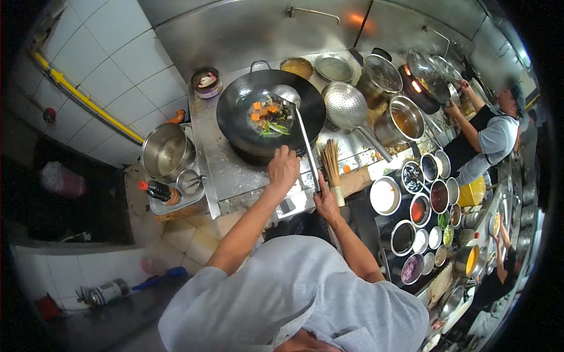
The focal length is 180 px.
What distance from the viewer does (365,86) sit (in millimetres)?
748

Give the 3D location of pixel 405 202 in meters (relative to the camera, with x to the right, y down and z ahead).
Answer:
(0.661, 0.176, 0.720)

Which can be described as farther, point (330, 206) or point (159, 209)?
point (159, 209)

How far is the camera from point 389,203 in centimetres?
69.4

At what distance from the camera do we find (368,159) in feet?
2.680

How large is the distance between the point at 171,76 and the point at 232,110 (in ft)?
2.221

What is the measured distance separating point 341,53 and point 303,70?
41.4cm

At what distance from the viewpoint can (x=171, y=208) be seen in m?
0.772

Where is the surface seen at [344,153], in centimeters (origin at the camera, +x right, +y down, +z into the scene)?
(33.2, -6.6, 81.3)

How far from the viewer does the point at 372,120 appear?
84.9cm

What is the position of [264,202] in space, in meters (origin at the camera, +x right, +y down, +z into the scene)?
(-0.025, 0.093, 0.470)

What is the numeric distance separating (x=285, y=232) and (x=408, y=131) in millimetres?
1063

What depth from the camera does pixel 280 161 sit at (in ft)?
1.673

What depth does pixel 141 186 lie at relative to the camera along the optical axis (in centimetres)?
55.2

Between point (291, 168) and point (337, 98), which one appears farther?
point (337, 98)

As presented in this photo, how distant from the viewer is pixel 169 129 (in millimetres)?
841

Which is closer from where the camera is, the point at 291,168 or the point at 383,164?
the point at 291,168

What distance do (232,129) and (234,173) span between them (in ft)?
0.710

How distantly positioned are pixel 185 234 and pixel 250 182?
949 millimetres

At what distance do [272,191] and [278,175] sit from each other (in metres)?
0.048

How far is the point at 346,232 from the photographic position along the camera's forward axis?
1.584 ft
